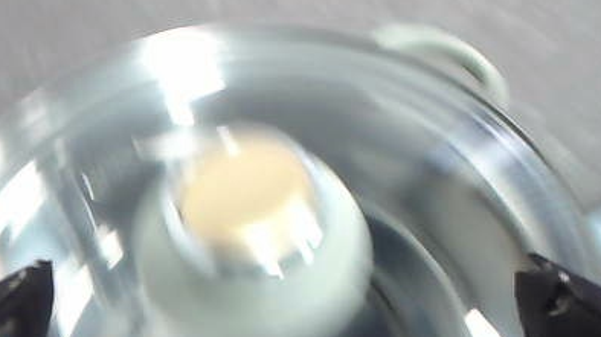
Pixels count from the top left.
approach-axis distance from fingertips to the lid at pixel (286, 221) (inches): 2.2
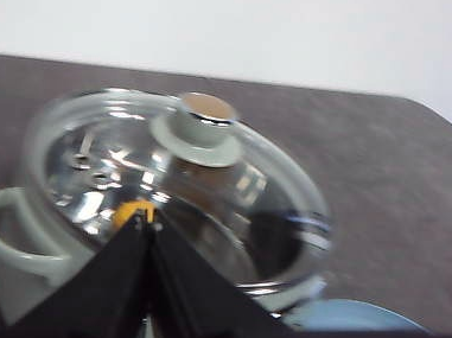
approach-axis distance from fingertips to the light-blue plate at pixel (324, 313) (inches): 11.5
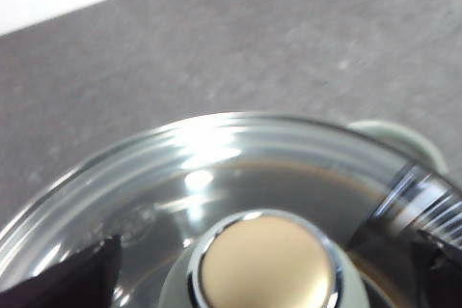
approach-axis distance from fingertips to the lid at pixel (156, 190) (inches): 3.7
